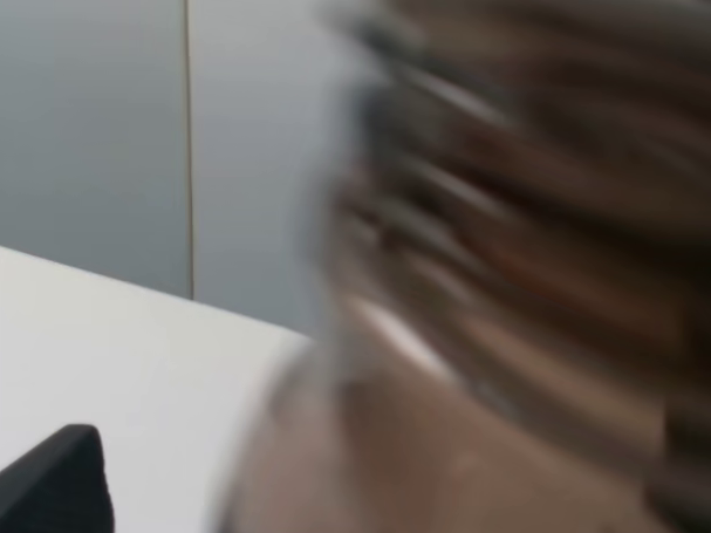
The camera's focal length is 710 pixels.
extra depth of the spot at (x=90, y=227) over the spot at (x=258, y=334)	0.167 meters.
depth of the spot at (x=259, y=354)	0.316 meters.
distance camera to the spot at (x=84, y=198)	0.479 meters.
